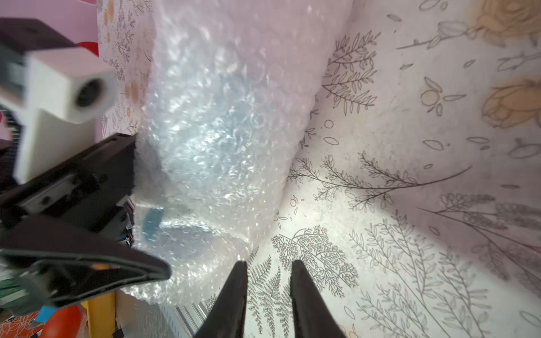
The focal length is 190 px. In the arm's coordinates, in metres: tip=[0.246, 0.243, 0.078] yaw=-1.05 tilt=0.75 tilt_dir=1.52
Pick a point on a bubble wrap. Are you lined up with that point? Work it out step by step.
Bubble wrap: at (241, 54)
Where the gripper would land, going straight down: (321, 229)
Error right in the image ≈ -0.001 m
Error up in the image ≈ 0.093 m
Image right, in the arm's axes = (cos(yaw), sin(yaw)) = (cos(-1.05), sin(-1.05)) = (0.498, -0.867)
Image up, in the arm's axes = (-sin(yaw), cos(yaw)) = (0.867, 0.498)
Move = error right · image right + error up · image up = -0.001 · (0.498, -0.867) + 0.093 · (0.867, 0.498) = (0.080, 0.047) m
New position = tip + move = (0.246, 0.243) + (0.080, 0.047) = (0.326, 0.290) m
Length of the move = √(0.080² + 0.047²) = 0.093 m
Lined up (within 0.02 m)? 0.093 ≥ 0.02, so no
